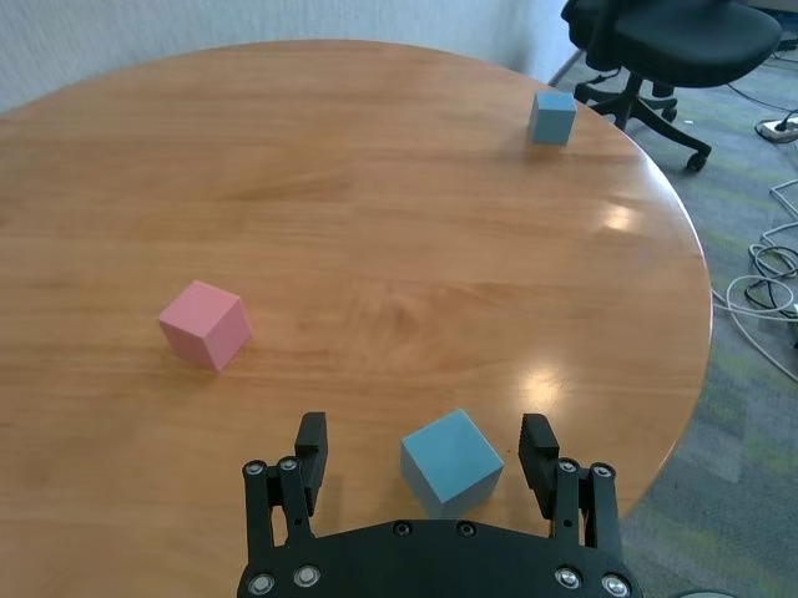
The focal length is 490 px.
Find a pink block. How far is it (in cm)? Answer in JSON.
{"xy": [206, 324], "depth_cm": 23.8}
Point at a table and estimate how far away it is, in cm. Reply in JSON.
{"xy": [375, 187], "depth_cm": 36.7}
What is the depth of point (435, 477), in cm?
18.5
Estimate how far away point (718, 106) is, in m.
2.029
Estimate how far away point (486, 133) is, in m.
0.419
